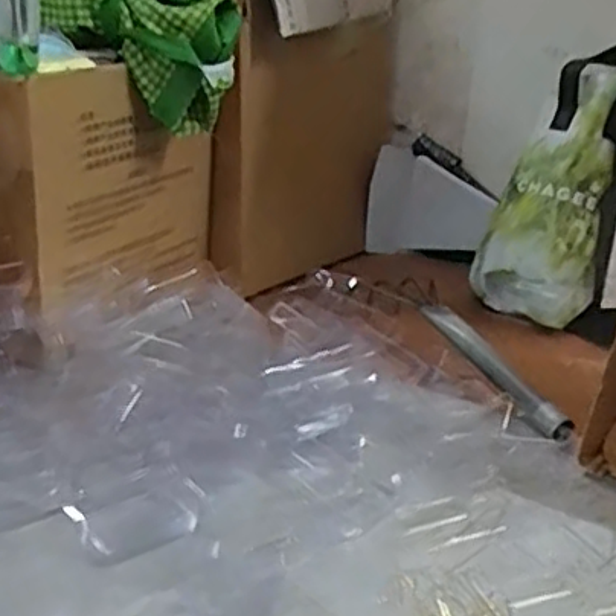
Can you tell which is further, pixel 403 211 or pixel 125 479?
pixel 403 211

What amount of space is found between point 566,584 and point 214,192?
571 millimetres

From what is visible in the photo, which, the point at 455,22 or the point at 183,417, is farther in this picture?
the point at 455,22

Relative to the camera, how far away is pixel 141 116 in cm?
85.2

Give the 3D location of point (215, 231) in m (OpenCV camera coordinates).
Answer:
(-0.110, -0.092, 1.007)

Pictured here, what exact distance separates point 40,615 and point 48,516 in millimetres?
93

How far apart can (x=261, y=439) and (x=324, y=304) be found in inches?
11.34

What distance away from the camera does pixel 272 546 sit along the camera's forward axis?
58.8 cm

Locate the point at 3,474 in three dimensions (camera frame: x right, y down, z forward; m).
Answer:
(-0.232, 0.127, 0.641)

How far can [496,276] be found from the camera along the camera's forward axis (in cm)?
100.3

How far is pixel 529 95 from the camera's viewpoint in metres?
1.104

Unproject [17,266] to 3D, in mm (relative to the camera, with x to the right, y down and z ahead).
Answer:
(-260, -38, 748)

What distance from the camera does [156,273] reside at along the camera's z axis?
965mm

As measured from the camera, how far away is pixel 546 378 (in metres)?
0.958

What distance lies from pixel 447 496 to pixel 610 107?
526 mm

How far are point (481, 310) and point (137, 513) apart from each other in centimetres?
58.8

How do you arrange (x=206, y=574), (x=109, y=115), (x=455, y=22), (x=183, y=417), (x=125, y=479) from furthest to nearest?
(x=455, y=22) > (x=109, y=115) > (x=183, y=417) > (x=125, y=479) > (x=206, y=574)

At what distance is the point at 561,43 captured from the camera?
1.077m

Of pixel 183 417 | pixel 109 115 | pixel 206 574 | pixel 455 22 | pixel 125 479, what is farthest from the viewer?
pixel 455 22

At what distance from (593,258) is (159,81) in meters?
0.523

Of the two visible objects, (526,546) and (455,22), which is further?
(455,22)

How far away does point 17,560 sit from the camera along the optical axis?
22.34 inches

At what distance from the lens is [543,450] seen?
0.720 m
